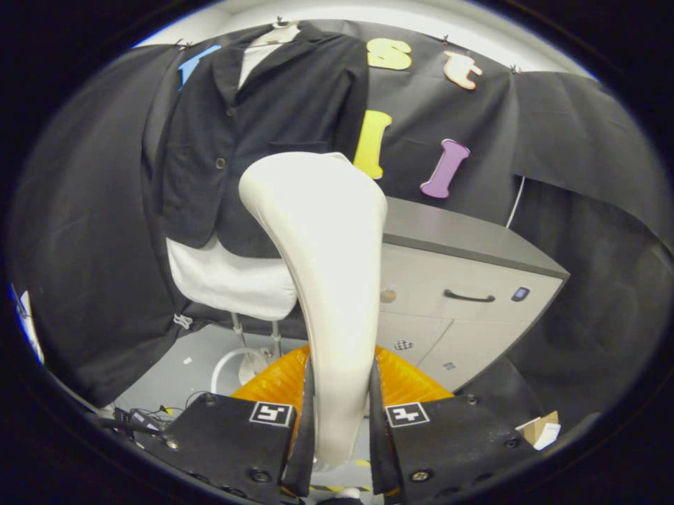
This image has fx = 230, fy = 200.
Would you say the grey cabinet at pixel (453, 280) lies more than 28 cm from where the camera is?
yes
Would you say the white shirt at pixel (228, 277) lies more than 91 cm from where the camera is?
no
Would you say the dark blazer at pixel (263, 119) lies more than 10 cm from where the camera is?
yes
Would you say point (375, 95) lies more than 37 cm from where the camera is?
yes
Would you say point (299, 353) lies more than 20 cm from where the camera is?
no
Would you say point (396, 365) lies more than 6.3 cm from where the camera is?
yes
